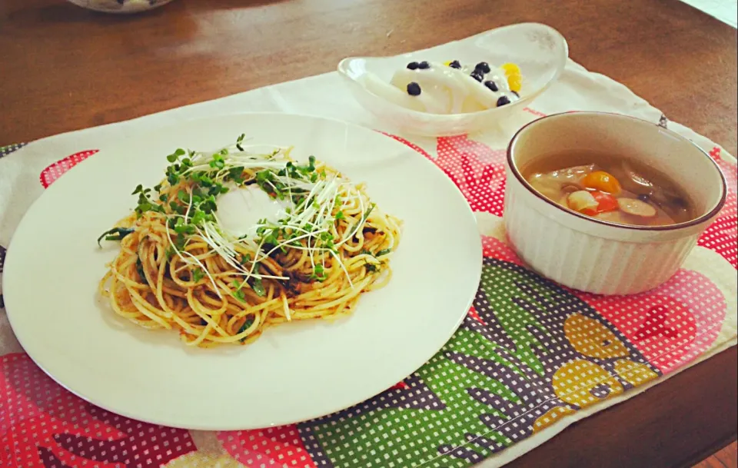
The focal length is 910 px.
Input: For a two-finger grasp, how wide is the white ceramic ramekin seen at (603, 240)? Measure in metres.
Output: 0.121m wide.
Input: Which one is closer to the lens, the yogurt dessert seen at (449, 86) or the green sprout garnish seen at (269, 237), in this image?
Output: The closer one is the green sprout garnish.
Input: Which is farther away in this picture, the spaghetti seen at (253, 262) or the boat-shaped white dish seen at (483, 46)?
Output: The boat-shaped white dish, I'd say.
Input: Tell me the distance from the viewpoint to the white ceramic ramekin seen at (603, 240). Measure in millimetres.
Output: The depth is 479mm.
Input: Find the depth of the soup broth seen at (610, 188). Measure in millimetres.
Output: About 516mm from the camera.
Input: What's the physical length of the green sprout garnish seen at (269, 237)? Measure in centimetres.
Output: It comes to about 13.4cm.
